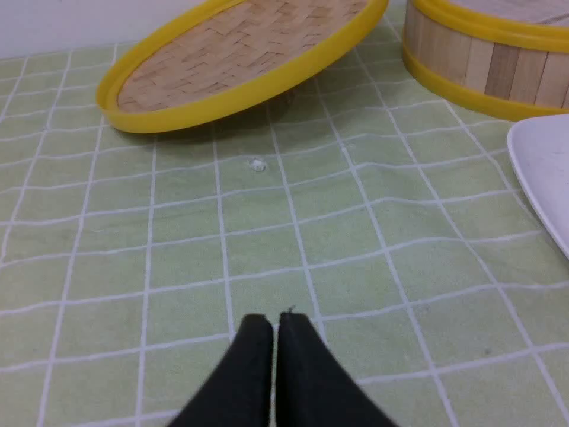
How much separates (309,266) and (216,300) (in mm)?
57

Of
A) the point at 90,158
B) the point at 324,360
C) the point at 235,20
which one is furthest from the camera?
the point at 235,20

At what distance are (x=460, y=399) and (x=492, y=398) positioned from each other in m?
0.01

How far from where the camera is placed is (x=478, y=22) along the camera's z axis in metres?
0.41

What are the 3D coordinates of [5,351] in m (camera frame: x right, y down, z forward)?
(-0.145, 0.072, 0.272)

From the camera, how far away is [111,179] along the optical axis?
0.37 m

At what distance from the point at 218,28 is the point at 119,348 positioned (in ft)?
1.04

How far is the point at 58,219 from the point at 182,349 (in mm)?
138

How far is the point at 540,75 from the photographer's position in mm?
401

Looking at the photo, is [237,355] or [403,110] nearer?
[237,355]

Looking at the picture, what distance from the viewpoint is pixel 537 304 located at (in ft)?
0.95

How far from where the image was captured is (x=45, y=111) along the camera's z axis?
1.519 ft

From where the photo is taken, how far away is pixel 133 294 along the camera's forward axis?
0.29 m

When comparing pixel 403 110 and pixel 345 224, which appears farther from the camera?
pixel 403 110

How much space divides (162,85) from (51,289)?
0.20 metres

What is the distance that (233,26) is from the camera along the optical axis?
474 mm

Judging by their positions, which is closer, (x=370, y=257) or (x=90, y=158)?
(x=370, y=257)

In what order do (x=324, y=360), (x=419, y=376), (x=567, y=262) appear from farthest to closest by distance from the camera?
(x=567, y=262) > (x=419, y=376) > (x=324, y=360)

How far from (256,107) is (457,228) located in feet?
0.64

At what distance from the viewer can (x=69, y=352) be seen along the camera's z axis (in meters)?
0.27

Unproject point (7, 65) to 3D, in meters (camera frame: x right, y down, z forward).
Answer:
(-0.282, -0.151, 0.540)

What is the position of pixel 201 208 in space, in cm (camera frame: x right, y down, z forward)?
(-5.4, -0.3, 34.4)

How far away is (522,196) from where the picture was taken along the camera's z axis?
353mm
